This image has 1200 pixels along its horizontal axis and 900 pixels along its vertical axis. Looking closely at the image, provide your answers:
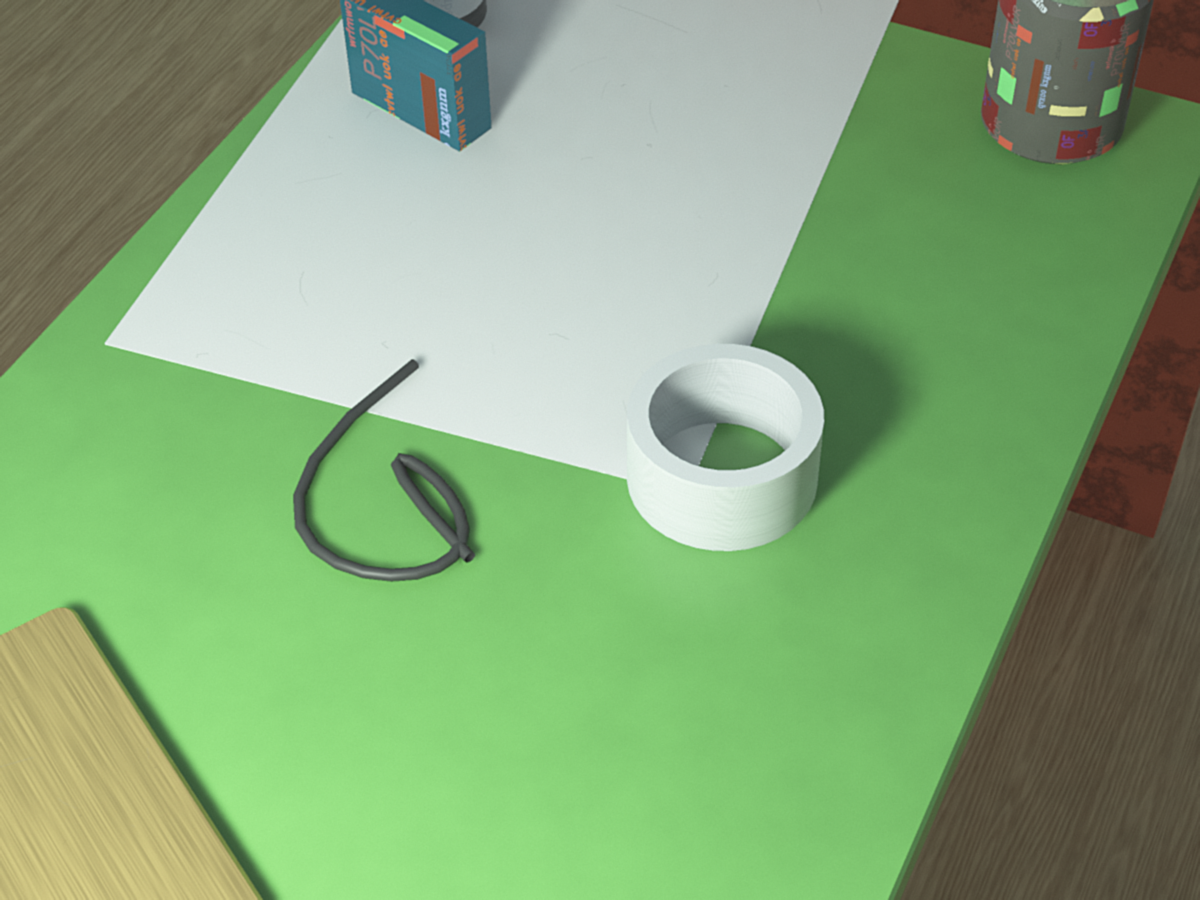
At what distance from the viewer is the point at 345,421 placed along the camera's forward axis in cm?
105.3

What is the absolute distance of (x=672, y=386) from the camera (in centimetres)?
102.3

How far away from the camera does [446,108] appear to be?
118.9cm

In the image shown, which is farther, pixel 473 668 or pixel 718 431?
pixel 718 431

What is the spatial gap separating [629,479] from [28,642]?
0.302 m

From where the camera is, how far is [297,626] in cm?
97.3

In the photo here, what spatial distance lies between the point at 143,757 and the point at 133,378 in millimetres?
254

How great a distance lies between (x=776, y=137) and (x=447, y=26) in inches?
8.17

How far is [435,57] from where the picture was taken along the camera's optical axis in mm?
1166

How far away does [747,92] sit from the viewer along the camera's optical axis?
1.243 meters

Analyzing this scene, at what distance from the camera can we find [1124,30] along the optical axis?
112.3 centimetres

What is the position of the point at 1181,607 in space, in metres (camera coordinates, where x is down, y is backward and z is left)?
(0.152, -1.944, -0.561)

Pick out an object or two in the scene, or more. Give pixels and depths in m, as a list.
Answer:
- box [419, 67]: 1.183 m

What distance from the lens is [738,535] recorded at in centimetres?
99.2

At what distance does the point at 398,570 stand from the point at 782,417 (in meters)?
0.211

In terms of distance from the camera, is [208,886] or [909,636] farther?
[909,636]

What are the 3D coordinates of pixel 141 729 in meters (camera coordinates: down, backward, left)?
(0.127, -0.919, 0.209)

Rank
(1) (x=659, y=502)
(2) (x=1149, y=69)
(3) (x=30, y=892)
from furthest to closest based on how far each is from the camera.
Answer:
(2) (x=1149, y=69) → (1) (x=659, y=502) → (3) (x=30, y=892)
